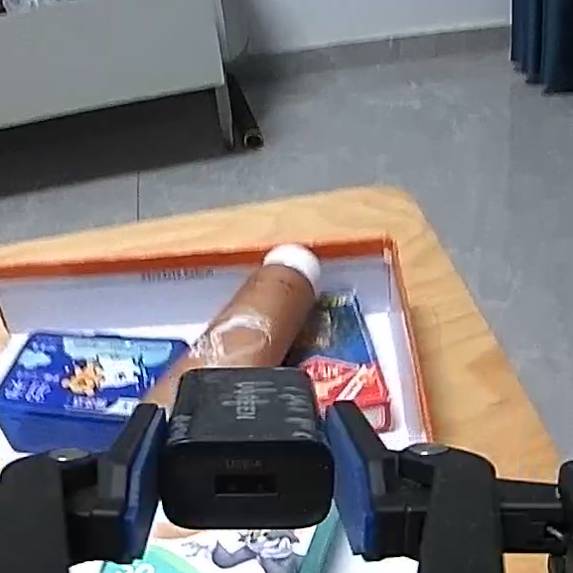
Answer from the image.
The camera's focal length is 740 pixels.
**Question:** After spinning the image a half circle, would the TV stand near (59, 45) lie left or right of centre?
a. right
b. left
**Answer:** a

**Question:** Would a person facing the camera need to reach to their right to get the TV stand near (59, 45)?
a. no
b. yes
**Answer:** b

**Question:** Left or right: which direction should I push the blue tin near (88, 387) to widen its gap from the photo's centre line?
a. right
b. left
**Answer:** b

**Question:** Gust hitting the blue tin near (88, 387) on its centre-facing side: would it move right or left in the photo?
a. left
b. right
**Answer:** a

